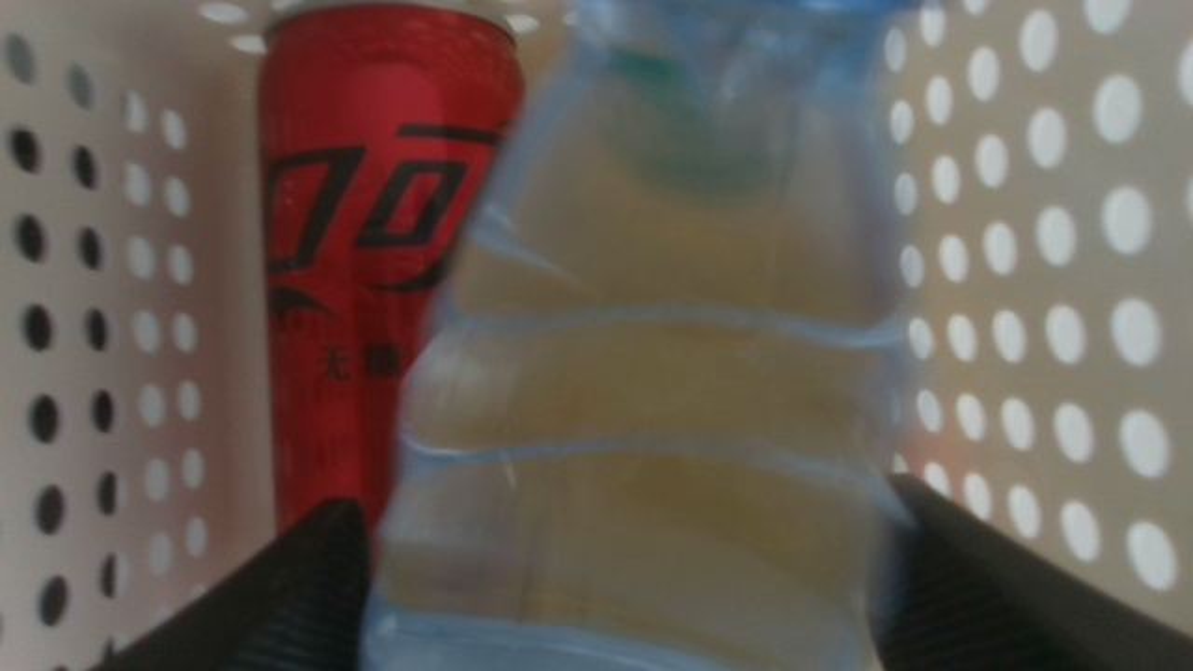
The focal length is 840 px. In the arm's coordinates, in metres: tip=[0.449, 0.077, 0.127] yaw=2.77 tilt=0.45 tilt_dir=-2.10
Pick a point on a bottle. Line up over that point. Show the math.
Bottle: pixel (634, 429)
Spot straight below the gripper: (601, 510)
Gap right in the picture ≈ 0.009 m
Gap up in the picture ≈ 0.015 m
Picture right, in the arm's axes = (cos(yaw), sin(yaw)) = (cos(2.77), sin(2.77)) = (-0.932, 0.363)
Picture up, in the arm's axes = (-sin(yaw), cos(yaw)) = (-0.363, -0.932)
Move = gap right × picture right + gap up × picture up = 0.009 × (-0.932, 0.363) + 0.015 × (-0.363, -0.932) = (-0.014, -0.011) m
New position = tip + move = (0.449, 0.077) + (-0.014, -0.011) = (0.435, 0.066) m
Distance to move = √((-0.014)² + (-0.011)²) = 0.018 m
Lined up before the move (within 0.02 m)? 0.018 < 0.02, so yes
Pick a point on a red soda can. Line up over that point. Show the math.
Red soda can: pixel (373, 243)
Spot straight below the gripper: (601, 510)
Gap right in the picture ≈ -0.048 m
Gap up in the picture ≈ 0.059 m
Picture right, in the arm's axes = (cos(yaw), sin(yaw)) = (cos(2.77), sin(2.77)) = (-0.932, 0.363)
Picture up, in the arm's axes = (-sin(yaw), cos(yaw)) = (-0.363, -0.932)
Move = gap right × picture right + gap up × picture up = -0.048 × (-0.932, 0.363) + 0.059 × (-0.363, -0.932) = (0.023, -0.072) m
New position = tip + move = (0.449, 0.077) + (0.023, -0.072) = (0.472, 0.005) m
Distance to move = √(0.023² + (-0.072)²) = 0.076 m
Lined up before the move (within 0.02 m)? 0.076 ≥ 0.02, so no
